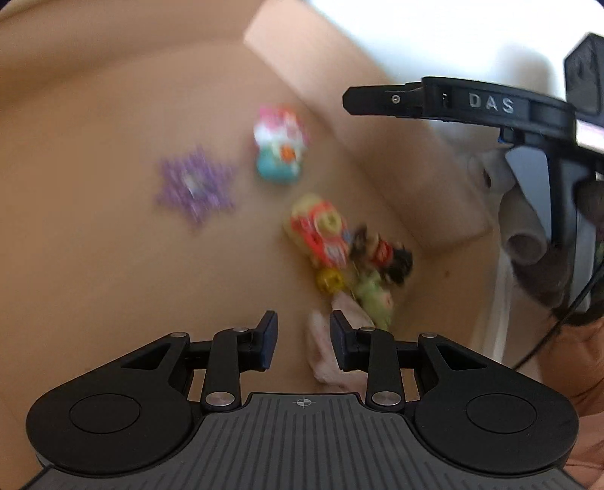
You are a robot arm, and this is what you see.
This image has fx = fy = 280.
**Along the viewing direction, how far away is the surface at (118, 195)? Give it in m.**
0.151 m

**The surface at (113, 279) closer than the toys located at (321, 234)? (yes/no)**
Yes

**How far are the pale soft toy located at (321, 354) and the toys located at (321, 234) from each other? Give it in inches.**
3.3 in

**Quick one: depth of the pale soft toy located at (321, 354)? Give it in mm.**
183 mm

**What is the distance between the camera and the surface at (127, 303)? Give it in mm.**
138 mm

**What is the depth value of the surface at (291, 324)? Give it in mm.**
192 mm

